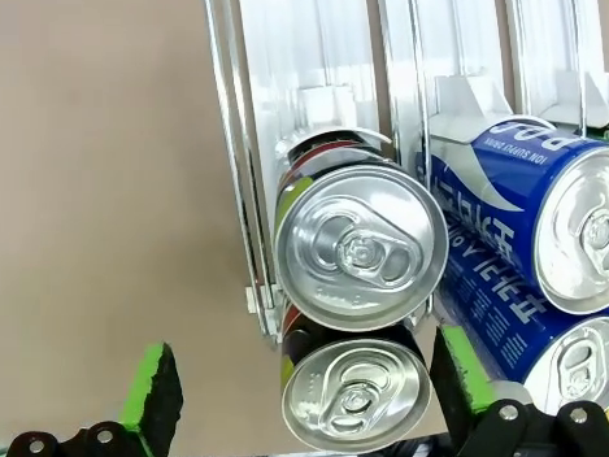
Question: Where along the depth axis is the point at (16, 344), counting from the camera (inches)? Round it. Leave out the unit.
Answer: 11

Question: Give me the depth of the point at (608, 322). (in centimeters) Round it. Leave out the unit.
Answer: 13

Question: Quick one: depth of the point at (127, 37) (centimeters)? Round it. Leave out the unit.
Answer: 23

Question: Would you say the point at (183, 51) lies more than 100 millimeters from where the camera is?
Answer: Yes.

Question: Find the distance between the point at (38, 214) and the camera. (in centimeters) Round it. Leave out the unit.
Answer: 26

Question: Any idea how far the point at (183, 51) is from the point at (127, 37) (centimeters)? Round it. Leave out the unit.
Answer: 3

